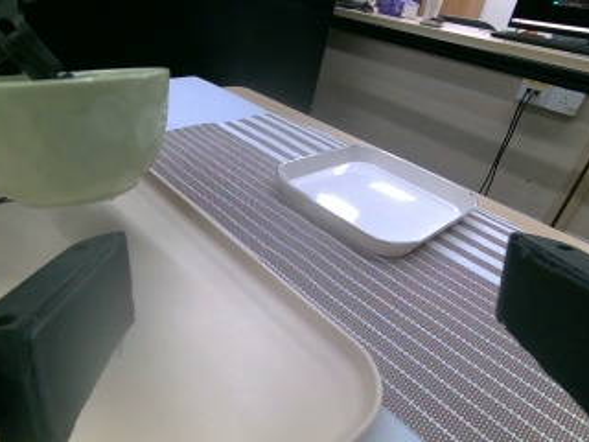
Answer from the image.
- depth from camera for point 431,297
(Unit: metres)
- Point 431,297 lies at roughly 0.279 metres from the camera.
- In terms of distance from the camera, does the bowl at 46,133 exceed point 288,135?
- no
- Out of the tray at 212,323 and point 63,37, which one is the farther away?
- From the camera's viewpoint, the farther of the tray at 212,323 and point 63,37 is point 63,37.
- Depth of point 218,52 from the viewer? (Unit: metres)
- In camera coordinates, point 218,52 has a depth of 1.094 metres.
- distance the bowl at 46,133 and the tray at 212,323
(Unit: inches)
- The actual distance between the bowl at 46,133 and the tray at 212,323 is close to 5.0 inches.
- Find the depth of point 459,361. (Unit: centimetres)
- Point 459,361 appears at a camera distance of 23.4 centimetres.
